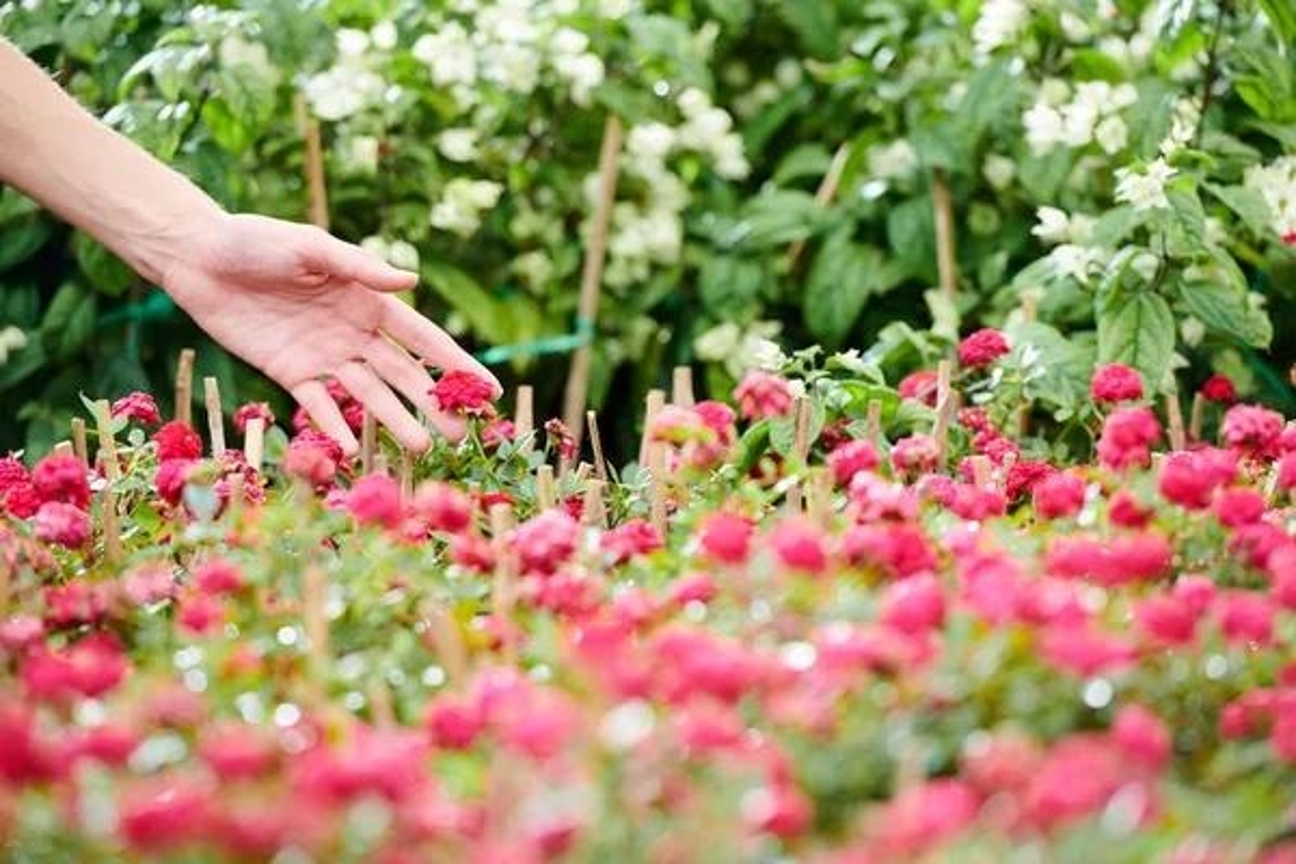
The z-distance from the camera to the wooden stake at (x=592, y=284) is 1.51 metres.
